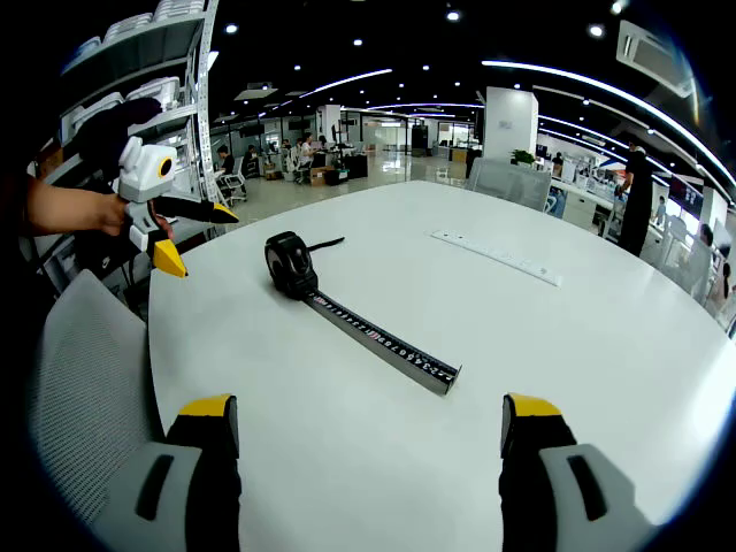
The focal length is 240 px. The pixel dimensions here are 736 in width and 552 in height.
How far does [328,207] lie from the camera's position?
721 mm

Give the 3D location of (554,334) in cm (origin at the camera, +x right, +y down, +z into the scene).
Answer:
(25.5, 6.9, 26.8)

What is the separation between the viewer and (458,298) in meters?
0.34

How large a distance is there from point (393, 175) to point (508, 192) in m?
3.86

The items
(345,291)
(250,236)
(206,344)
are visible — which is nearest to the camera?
(206,344)

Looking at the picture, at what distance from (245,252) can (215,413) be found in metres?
0.47

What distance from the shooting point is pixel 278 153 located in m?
5.11

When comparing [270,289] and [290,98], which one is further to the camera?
[290,98]

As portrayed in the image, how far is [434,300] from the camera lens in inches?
13.28

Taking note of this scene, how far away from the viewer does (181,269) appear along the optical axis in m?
0.19

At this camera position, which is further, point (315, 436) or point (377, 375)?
point (377, 375)

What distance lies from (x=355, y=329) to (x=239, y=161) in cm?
500.3

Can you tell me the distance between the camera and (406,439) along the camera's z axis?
178 millimetres

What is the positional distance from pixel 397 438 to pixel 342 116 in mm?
6668

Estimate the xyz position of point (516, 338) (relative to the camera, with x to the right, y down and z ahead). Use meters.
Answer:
(0.184, 0.069, 0.268)

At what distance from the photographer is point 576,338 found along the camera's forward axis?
0.26 m

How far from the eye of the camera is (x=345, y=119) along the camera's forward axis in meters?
5.12

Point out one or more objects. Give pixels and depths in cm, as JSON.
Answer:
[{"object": "case", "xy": [289, 263], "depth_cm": 31.5}, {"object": "blade", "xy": [380, 339], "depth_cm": 26.1}]
